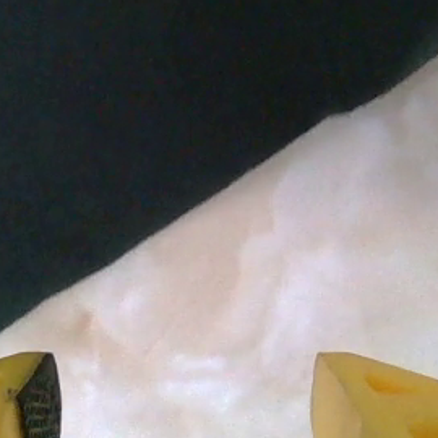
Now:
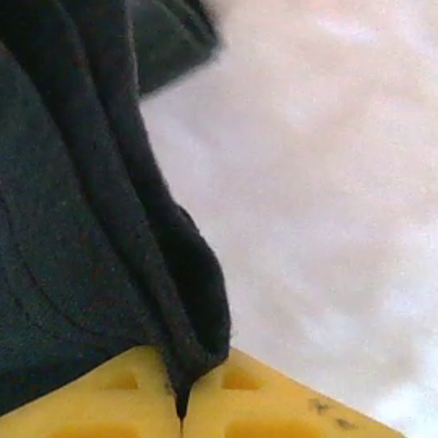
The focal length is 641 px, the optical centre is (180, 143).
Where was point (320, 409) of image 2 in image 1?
on the gripper
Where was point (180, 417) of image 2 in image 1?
on the gripper
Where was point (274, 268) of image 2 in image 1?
out of view
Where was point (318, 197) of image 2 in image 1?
out of view
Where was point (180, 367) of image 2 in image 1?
on the gripper
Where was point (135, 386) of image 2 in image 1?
on the gripper
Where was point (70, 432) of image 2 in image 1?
on the gripper
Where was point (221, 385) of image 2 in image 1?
on the gripper
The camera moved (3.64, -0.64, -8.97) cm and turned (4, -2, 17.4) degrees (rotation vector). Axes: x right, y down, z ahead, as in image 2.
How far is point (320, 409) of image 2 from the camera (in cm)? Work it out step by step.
Same point in image 1: it moves with the camera, so can't triangulate
Estimated depth ≈ 7.2 cm
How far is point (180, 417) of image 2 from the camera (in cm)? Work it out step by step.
Same point in image 1: it moves with the camera, so can't triangulate
Estimated depth ≈ 7.2 cm
